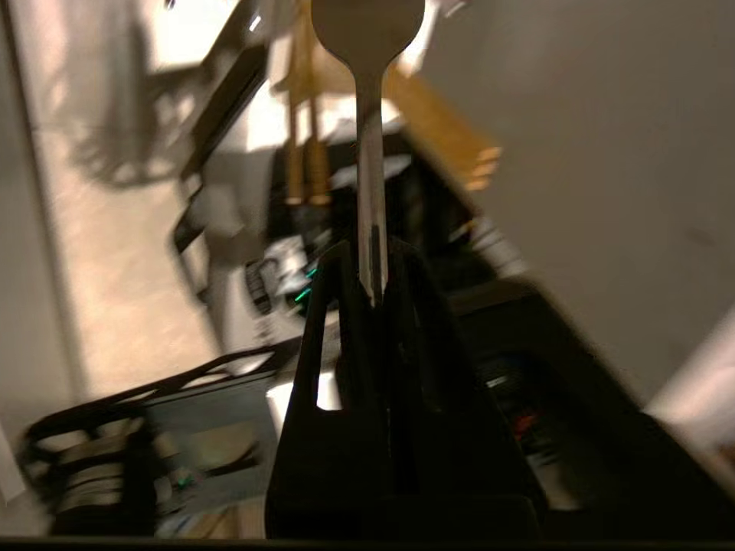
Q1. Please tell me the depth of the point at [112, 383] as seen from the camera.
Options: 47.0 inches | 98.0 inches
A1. 47.0 inches

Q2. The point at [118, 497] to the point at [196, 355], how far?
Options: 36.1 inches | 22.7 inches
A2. 36.1 inches

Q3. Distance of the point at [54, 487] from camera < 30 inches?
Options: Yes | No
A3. Yes

